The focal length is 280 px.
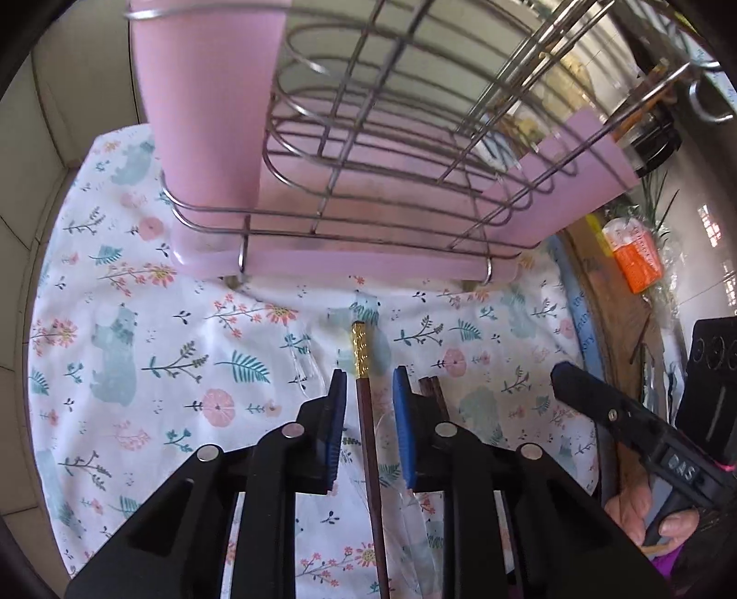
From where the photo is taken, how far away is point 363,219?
0.165 m

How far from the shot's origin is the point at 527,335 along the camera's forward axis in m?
0.239

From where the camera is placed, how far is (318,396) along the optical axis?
160mm

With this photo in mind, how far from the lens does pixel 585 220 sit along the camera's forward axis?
34.8 cm

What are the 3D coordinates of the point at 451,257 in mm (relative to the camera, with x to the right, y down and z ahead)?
(58, -32, 191)

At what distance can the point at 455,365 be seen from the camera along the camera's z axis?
0.660 ft

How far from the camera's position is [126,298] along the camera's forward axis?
0.436ft

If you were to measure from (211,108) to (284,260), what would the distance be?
0.094 metres

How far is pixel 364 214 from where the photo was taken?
6.74 inches

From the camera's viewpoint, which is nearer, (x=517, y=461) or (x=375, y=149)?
(x=517, y=461)

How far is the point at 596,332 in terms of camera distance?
0.890 ft

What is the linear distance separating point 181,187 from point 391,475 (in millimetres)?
199

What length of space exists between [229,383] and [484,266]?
0.191 meters

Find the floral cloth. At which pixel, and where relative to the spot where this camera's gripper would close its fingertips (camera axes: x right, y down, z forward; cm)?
[137, 322], offset (-14.4, -2.3, 0.3)

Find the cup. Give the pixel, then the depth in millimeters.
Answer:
(207,115), 69 millimeters

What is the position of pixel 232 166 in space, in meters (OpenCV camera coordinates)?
(-0.059, -0.059, 0.102)

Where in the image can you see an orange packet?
(635, 257)

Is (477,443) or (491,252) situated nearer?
(477,443)

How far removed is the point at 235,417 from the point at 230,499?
0.275ft

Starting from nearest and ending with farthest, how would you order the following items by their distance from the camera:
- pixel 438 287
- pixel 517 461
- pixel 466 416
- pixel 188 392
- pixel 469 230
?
pixel 517 461 < pixel 188 392 < pixel 469 230 < pixel 466 416 < pixel 438 287
